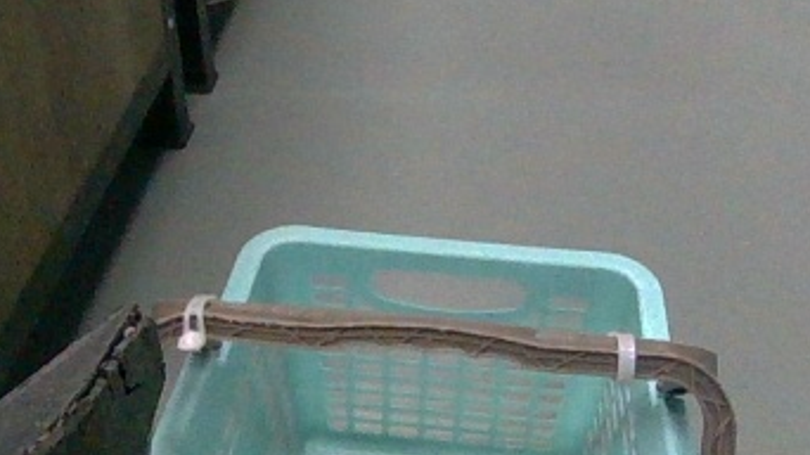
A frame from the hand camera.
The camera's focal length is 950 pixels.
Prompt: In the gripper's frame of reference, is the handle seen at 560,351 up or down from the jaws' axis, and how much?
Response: down by 223 millimetres

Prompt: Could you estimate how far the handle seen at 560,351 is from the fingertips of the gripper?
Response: 332 millimetres

